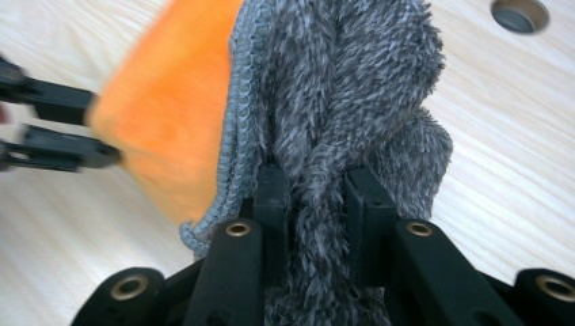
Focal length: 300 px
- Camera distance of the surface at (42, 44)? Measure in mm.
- It's roughly 261 millimetres from the lens.
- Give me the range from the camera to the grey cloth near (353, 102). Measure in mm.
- Its depth is about 91 millimetres.
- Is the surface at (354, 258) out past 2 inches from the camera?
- yes
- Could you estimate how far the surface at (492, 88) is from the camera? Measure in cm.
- The depth is 23.7 centimetres.
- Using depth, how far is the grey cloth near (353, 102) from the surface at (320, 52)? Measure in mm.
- 18 millimetres or so.
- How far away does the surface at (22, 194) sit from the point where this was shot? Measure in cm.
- Close to 21.2 centimetres.
